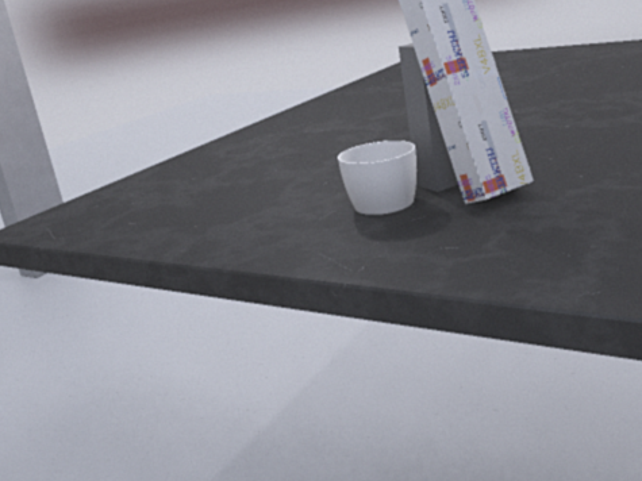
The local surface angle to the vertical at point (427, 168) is 1 deg.
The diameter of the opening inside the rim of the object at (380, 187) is 74 mm.
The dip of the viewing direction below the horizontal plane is 21 deg.
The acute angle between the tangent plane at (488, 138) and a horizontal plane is 71 deg.
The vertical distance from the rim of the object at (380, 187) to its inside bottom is 53 mm.
